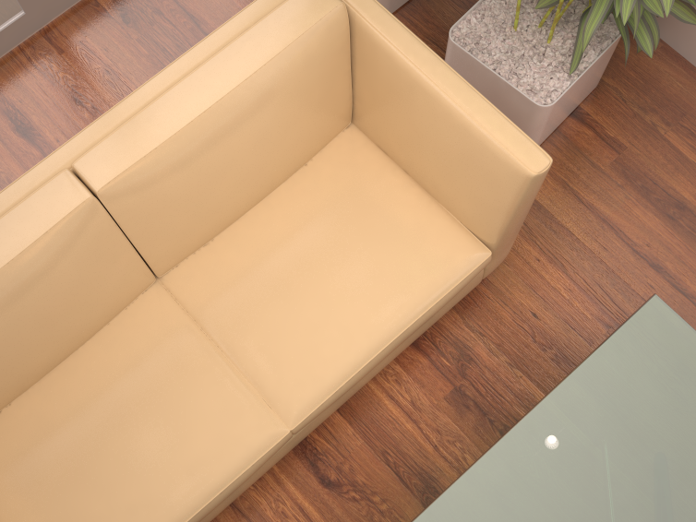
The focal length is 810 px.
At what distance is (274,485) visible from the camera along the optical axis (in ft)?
8.18

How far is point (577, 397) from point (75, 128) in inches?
78.5

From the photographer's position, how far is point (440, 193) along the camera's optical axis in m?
2.36

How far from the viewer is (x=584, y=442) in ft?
6.50

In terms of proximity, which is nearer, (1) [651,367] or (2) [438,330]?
(1) [651,367]

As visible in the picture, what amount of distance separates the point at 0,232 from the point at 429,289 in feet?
3.68

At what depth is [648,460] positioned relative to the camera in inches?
77.2

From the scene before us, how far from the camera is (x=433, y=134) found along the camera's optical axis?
2.20 m

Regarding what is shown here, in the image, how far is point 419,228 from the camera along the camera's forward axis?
2344 millimetres

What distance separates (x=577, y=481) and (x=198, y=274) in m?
1.16

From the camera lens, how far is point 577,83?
2.67 m

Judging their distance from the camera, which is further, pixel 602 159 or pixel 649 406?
pixel 602 159

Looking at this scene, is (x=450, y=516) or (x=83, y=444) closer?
(x=450, y=516)

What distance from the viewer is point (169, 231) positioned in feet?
7.17

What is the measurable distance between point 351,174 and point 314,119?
0.69ft

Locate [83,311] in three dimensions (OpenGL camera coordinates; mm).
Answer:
(-699, -133, -2128)

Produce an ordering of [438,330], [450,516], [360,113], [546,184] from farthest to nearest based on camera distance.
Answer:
[546,184] > [438,330] > [360,113] > [450,516]

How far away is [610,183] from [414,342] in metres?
0.89

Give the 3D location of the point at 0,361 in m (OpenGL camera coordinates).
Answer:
(-0.88, -0.25, -2.02)

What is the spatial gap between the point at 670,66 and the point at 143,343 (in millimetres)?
2105

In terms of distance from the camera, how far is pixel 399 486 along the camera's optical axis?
8.17ft

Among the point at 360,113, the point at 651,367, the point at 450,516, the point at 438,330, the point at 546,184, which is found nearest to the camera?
the point at 450,516

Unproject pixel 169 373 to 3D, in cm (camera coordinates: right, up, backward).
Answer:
(-49, -31, -220)
